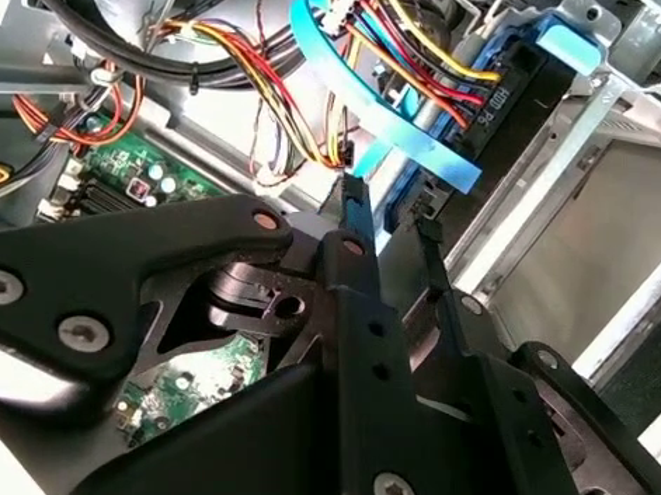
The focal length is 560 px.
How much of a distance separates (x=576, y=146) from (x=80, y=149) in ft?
0.854

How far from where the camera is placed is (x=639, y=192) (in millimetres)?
226

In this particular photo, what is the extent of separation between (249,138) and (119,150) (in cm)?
7.3

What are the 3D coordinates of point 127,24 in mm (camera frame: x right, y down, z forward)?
(-93, -102, 257)

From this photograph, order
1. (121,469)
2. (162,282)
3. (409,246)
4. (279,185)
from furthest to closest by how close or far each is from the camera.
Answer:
(279,185) → (409,246) → (162,282) → (121,469)

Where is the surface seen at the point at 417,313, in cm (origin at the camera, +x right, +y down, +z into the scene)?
(2.0, 1.5, 12.7)

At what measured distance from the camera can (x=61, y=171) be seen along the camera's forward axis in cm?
31.9

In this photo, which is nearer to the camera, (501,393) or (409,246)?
(501,393)

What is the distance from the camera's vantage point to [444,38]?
0.253m

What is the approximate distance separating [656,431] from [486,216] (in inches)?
10.77

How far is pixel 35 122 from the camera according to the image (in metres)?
0.279

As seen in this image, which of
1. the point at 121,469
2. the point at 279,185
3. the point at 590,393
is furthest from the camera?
the point at 279,185

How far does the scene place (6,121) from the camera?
1.082 ft

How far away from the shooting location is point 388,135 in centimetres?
15.5

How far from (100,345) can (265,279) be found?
4.3cm

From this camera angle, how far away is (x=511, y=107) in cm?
16.1

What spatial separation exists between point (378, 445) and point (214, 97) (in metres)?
0.284

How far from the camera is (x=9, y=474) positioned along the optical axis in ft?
0.210

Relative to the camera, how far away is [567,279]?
25.3 centimetres

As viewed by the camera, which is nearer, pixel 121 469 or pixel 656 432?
pixel 121 469

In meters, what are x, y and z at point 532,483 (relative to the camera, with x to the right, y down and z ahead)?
(0.027, 0.032, 0.073)

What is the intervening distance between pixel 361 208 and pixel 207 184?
194mm

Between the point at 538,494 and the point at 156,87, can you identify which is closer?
the point at 538,494
